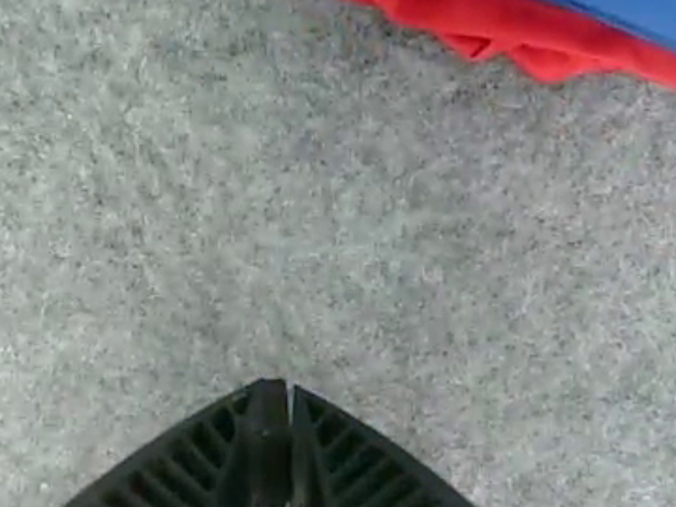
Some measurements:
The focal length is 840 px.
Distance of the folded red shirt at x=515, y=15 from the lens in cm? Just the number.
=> 20.4
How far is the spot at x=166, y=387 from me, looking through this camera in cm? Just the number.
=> 24.3
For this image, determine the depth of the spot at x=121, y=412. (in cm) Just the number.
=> 24.5
